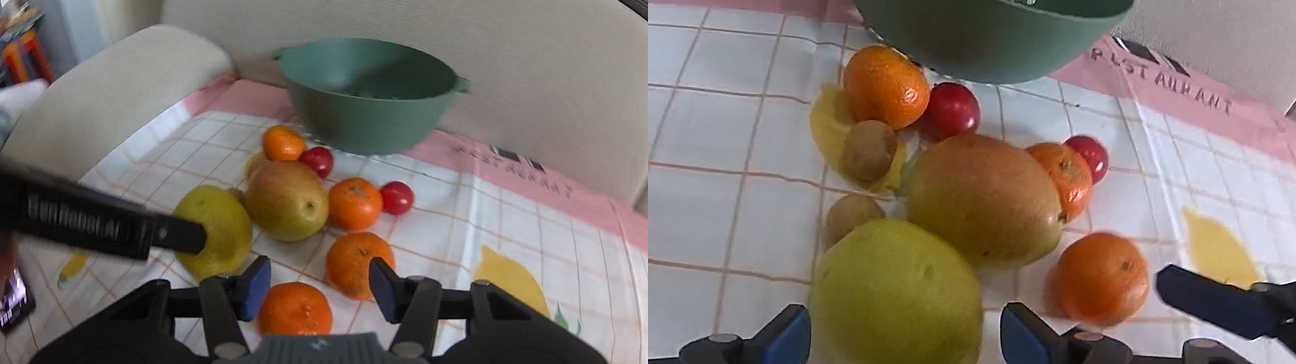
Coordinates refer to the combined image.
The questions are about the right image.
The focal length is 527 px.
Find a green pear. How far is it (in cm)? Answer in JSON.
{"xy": [898, 307], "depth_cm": 17.2}
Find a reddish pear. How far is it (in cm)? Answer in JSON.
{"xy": [983, 198], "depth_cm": 21.3}
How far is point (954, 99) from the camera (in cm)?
26.8
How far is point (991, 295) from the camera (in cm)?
24.8
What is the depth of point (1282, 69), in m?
0.471
